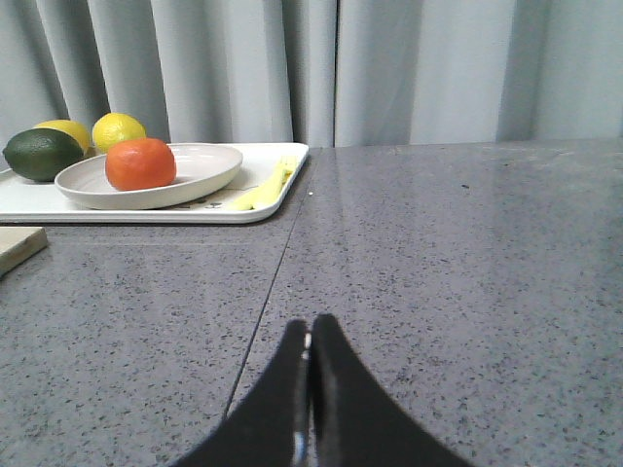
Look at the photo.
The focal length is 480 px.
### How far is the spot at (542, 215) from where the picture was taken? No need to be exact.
42 centimeters

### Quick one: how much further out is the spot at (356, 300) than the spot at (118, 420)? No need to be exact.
8 centimeters

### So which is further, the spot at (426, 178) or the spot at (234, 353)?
the spot at (426, 178)

